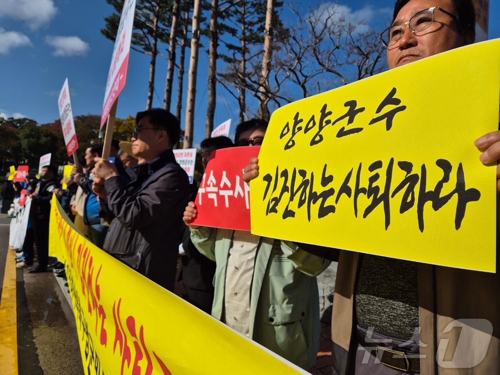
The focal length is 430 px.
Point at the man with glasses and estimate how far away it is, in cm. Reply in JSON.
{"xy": [264, 279], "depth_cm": 219.8}
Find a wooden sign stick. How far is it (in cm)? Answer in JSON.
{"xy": [109, 131], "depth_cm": 274.2}
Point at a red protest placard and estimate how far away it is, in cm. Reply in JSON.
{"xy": [225, 190], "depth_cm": 217.2}
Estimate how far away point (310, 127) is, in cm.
164.1
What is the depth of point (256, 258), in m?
2.23
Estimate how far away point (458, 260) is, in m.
1.27
